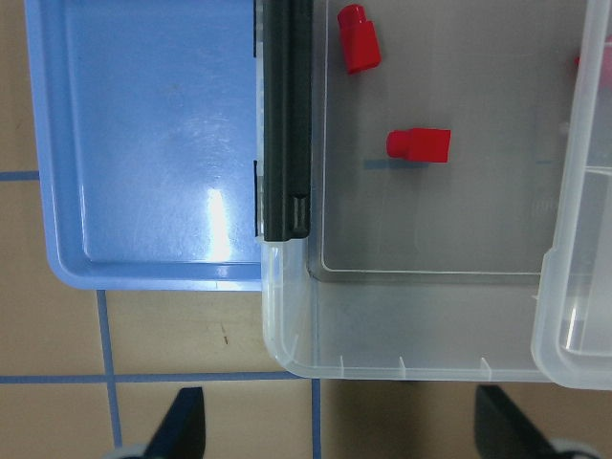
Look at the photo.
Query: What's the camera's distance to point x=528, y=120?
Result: Roughly 0.457 m.
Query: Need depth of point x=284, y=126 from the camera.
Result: Roughly 0.293 m.
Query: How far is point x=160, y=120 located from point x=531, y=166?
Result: Roughly 0.393 m.
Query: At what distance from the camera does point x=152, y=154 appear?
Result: Roughly 0.469 m.
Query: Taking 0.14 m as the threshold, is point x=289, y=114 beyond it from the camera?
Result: Yes.
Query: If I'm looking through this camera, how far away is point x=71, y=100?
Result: Roughly 0.459 m.
